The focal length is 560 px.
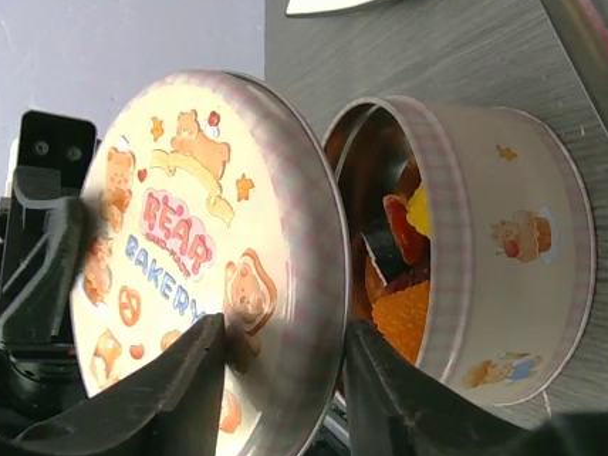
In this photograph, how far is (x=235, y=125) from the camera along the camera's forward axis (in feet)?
0.487

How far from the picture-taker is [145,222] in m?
0.180

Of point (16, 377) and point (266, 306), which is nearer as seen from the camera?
point (266, 306)

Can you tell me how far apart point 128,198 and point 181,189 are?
3.3cm

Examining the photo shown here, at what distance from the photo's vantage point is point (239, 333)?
0.143 m

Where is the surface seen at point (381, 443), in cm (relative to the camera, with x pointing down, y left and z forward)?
(3.3, -1.2, 8.3)

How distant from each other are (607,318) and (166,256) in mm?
151

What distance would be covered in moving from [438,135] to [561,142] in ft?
0.187

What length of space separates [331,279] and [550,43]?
0.507 feet

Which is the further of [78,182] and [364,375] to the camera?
[78,182]

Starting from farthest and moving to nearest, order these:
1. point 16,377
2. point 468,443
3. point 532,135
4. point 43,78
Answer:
point 43,78, point 16,377, point 532,135, point 468,443

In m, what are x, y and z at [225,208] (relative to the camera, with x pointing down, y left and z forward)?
(-0.005, 0.021, 0.150)

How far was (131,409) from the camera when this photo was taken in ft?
0.272

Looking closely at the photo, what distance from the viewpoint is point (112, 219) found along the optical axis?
197 mm

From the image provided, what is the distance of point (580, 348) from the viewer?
204 mm

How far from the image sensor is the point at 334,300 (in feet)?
0.434

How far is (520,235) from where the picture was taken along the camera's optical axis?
191mm

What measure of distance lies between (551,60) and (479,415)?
184 mm

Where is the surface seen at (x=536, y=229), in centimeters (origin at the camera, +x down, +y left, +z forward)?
(0.1, -8.0, 19.4)

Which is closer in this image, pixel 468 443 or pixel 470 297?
pixel 468 443

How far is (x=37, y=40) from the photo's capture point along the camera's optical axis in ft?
2.082

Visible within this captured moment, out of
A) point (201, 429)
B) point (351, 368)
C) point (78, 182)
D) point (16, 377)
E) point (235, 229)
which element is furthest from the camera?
point (78, 182)

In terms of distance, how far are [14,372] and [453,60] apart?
289 millimetres
